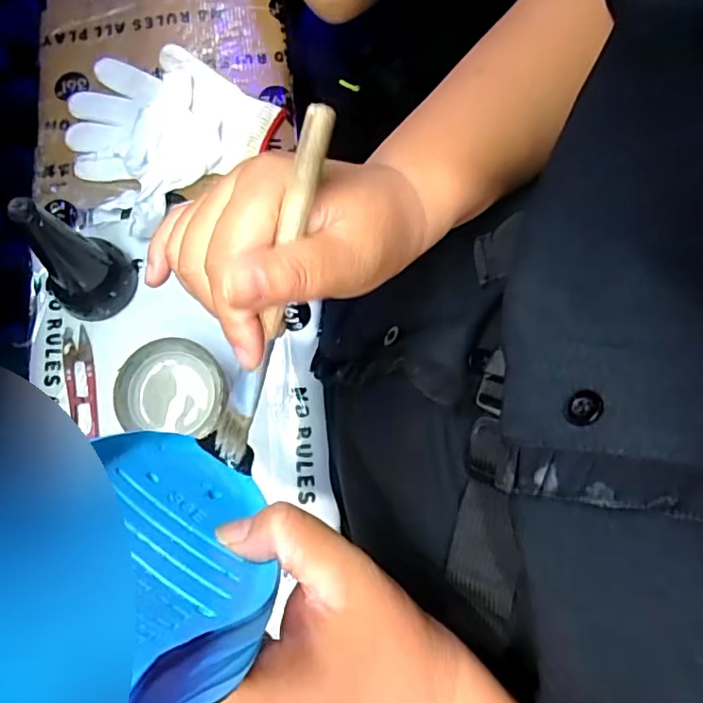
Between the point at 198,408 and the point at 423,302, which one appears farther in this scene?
the point at 198,408

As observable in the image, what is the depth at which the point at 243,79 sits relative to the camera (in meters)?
0.528

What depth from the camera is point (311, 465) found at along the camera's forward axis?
445 mm

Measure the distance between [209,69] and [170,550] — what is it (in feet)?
1.560

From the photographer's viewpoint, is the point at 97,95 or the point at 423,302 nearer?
the point at 423,302

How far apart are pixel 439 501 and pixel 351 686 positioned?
0.104 meters

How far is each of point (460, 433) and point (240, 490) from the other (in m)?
0.108

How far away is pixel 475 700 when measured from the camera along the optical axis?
0.230 metres

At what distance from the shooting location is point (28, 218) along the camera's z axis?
32.2cm

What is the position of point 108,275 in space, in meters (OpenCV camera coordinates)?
(-0.202, -0.063, 0.435)

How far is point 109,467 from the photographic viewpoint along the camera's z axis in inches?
8.54

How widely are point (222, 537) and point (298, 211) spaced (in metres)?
0.130

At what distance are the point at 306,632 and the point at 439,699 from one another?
6.2cm

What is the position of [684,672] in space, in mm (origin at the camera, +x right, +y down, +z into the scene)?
(82, 80, 155)

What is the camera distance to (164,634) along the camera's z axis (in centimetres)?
14.8

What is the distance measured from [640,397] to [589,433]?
0.019 m

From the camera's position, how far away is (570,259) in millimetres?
217

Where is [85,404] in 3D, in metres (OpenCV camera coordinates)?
(-0.221, 0.044, 0.439)

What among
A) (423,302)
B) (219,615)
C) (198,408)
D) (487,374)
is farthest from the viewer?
(198,408)

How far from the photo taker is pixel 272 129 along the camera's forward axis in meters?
0.510

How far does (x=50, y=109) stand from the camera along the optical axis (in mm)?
499

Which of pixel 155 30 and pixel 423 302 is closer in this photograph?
pixel 423 302

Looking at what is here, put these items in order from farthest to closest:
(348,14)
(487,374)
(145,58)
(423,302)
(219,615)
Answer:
(145,58) → (348,14) → (423,302) → (487,374) → (219,615)
